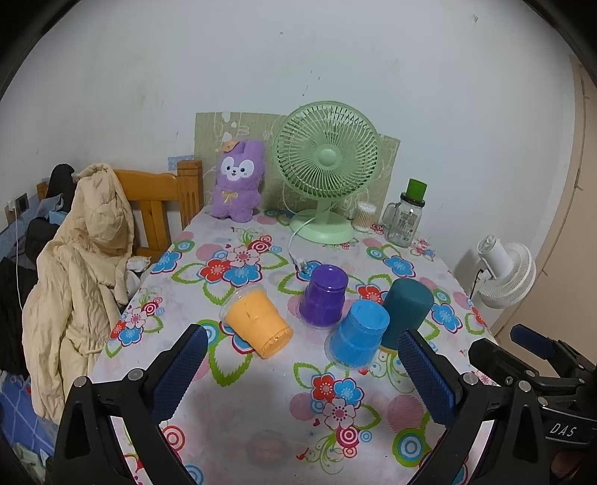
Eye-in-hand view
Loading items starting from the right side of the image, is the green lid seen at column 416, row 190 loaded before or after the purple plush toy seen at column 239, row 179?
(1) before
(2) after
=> (1)
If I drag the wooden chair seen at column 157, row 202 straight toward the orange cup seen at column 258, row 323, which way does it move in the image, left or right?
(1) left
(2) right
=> (2)
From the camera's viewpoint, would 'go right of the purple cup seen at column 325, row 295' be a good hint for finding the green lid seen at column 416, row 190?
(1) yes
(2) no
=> (1)
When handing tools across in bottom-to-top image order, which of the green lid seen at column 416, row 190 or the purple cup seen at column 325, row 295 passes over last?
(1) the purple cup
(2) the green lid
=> (2)
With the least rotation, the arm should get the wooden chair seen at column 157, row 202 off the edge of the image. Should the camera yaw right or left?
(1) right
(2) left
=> (1)
